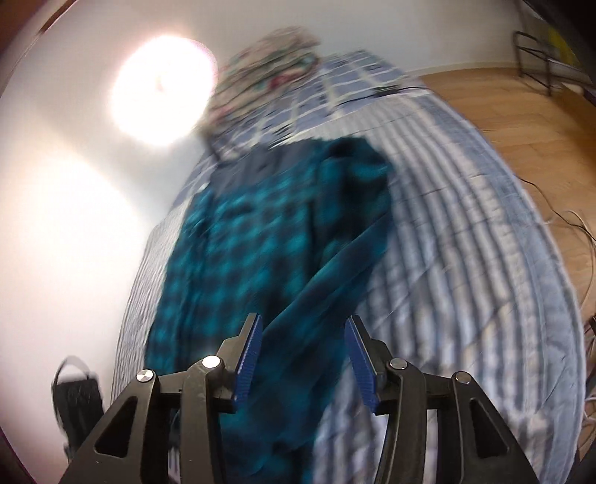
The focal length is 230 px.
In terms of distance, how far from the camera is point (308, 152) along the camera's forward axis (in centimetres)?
41.4

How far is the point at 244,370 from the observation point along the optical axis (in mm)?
79

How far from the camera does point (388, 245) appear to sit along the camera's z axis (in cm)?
24.6

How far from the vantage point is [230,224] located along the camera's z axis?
43.4 centimetres

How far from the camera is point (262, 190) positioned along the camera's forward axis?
436mm

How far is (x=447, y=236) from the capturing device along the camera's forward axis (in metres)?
0.21

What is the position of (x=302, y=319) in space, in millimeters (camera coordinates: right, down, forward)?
(4, 56, 202)

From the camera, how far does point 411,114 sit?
1.132 ft

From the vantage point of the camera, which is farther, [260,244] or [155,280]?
[155,280]

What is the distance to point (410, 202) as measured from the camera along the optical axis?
25.6 cm

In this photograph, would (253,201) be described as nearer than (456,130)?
No

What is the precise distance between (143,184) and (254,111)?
0.64 meters

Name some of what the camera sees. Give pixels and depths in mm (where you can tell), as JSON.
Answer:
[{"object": "jacket", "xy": [261, 242], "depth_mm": 344}, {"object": "bright lamp", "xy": [164, 86]}, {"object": "cable", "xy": [377, 93]}, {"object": "wood floor", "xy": [522, 112]}, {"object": "folded quilt", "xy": [270, 66], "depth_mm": 767}]

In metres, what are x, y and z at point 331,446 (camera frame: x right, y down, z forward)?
(0.032, 0.182, 0.164)

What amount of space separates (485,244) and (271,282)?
251 mm

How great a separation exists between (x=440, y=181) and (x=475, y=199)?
0.180ft

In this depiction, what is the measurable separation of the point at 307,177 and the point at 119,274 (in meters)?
0.70

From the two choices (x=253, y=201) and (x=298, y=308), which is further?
(x=253, y=201)
